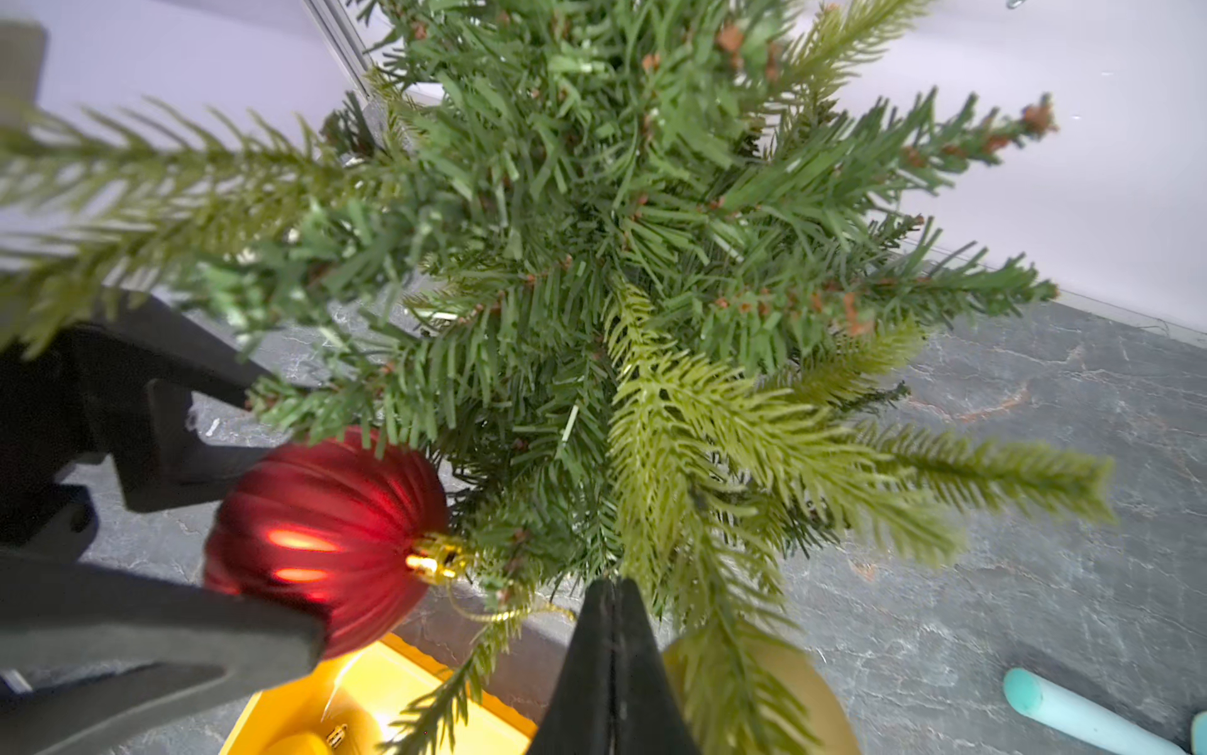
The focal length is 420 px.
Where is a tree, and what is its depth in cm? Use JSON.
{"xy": [639, 197], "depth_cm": 11.4}
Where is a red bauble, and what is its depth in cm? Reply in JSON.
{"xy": [320, 523], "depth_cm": 9.7}
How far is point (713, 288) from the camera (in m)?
0.118
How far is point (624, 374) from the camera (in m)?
0.130
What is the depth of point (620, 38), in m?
0.083
